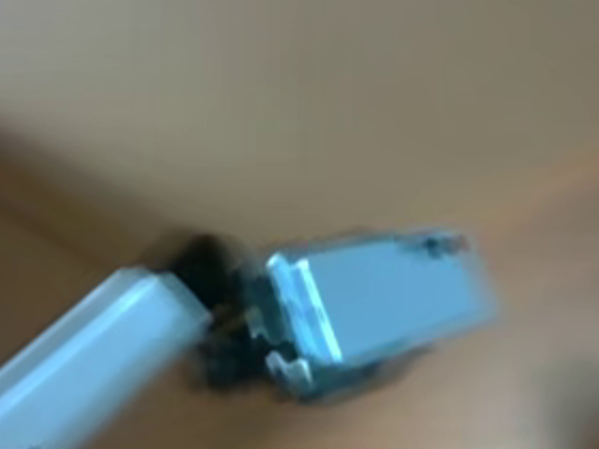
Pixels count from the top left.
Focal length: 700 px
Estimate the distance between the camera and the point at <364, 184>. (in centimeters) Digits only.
94.8
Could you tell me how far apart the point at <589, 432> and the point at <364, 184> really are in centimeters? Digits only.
48.3
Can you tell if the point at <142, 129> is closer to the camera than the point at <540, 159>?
no
